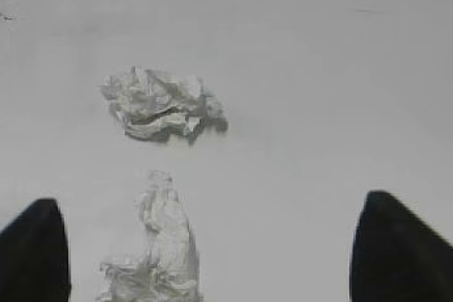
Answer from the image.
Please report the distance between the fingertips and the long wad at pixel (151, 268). approx. 0.188 metres
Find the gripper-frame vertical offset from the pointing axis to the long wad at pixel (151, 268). down: 0.117 metres
